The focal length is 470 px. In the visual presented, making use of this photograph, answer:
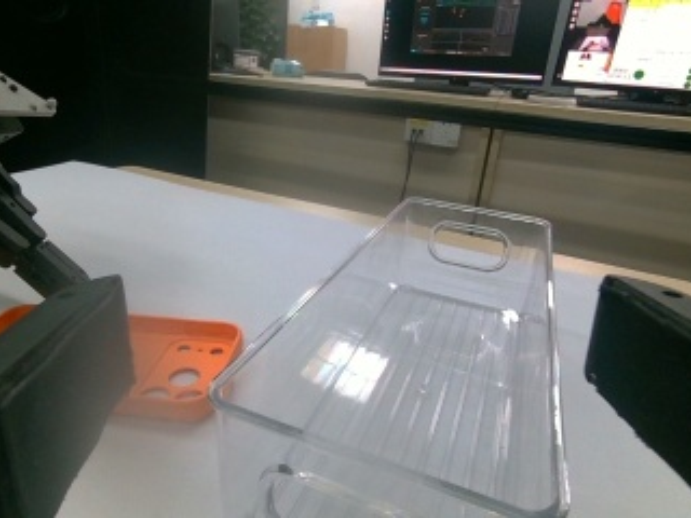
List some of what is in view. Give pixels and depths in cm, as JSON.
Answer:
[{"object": "case", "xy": [171, 374], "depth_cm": 25.3}, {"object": "box", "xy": [419, 365], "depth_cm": 28.5}]

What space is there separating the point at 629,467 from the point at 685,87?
170.3 centimetres

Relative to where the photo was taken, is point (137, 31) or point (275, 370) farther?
point (137, 31)

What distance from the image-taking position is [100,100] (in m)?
1.502

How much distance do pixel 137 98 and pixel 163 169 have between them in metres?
0.236

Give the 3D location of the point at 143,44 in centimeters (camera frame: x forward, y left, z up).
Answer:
(139.3, 61.9, 65.9)

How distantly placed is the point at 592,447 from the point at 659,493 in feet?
0.098

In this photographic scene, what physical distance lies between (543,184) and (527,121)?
46.4cm

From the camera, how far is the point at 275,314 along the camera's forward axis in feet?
1.067

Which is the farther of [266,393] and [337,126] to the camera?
[337,126]

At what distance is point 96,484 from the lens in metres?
0.185

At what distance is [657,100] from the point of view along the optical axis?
1.571m

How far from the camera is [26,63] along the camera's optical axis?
140.1cm

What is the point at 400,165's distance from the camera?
159.9 cm

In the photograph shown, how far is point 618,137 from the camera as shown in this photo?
1.023m

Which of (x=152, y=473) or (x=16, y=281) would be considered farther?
(x=16, y=281)

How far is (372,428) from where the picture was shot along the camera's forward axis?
23.4 centimetres

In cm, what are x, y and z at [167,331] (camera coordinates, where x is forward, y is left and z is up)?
(28.7, 11.2, -4.5)
